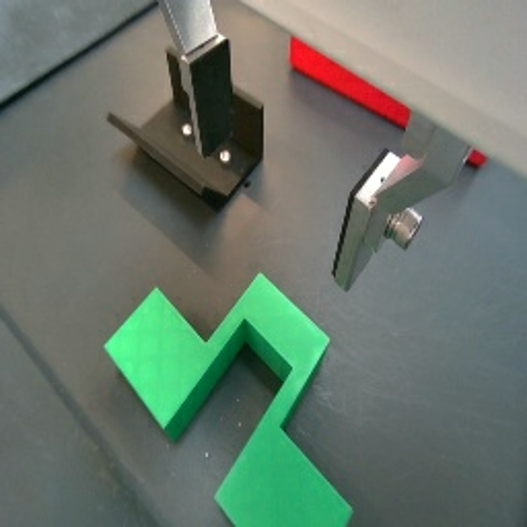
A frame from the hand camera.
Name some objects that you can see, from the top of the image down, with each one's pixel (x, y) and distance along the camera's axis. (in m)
- red block: [307, 60], 0.375 m
- black metal bracket: [167, 138], 0.327 m
- green plastic block: [167, 363], 0.204 m

